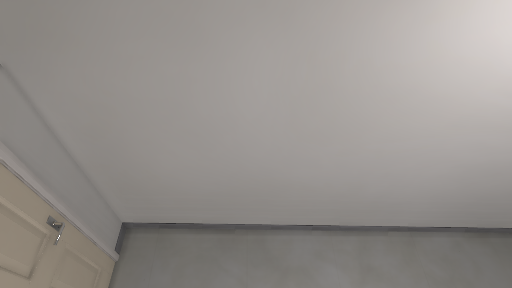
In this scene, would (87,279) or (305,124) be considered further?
(87,279)

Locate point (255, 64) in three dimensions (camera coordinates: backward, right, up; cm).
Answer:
(-116.6, -0.2, 33.1)

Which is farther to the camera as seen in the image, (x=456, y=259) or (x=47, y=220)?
(x=456, y=259)

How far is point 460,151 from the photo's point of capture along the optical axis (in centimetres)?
169.5

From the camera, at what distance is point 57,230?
1552mm

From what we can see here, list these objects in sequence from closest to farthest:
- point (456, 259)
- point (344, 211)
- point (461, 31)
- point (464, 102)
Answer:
1. point (461, 31)
2. point (464, 102)
3. point (344, 211)
4. point (456, 259)

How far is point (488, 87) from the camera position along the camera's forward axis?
4.231ft

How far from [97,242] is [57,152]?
81.1cm

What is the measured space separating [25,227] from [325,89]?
60.90 inches

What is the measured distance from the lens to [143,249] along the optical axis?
8.022ft

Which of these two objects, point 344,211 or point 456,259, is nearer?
point 344,211

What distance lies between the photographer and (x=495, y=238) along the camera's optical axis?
278.1 cm

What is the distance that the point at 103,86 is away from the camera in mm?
1246

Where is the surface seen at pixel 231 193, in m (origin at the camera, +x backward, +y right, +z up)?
(-2.076, -0.181, -0.366)

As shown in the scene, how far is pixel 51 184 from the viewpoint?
1.49 m

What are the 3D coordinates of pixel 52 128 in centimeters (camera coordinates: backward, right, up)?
(-146.4, -106.2, 8.1)

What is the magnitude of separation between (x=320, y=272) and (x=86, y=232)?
1.86 metres

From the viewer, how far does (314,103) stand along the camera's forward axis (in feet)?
4.44

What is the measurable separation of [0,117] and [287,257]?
7.232ft

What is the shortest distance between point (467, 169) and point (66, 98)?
2380mm

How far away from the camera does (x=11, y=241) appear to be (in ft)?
4.07

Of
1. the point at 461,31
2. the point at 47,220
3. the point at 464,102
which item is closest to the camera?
the point at 461,31

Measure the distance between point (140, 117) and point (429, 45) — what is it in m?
1.33
